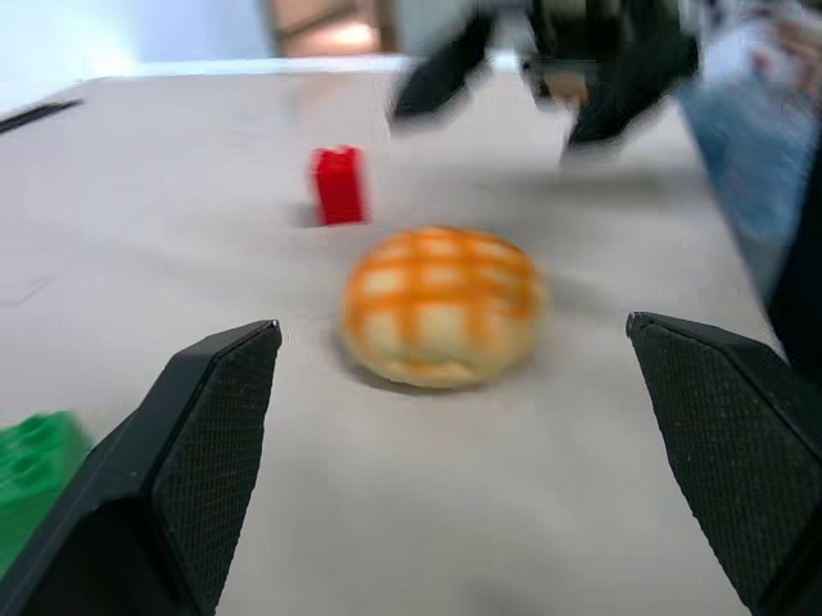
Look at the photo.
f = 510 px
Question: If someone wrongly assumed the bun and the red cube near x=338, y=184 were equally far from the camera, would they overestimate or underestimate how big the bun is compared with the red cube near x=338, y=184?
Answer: overestimate

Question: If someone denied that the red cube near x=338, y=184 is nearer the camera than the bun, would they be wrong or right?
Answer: right

